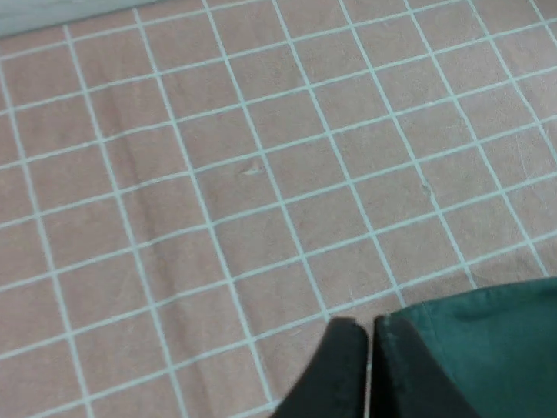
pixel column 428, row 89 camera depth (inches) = 19.6
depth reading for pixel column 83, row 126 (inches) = 19.1
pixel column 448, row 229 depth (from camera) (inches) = 17.8
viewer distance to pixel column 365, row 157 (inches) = 18.7
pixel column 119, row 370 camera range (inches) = 16.5
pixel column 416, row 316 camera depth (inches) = 16.4
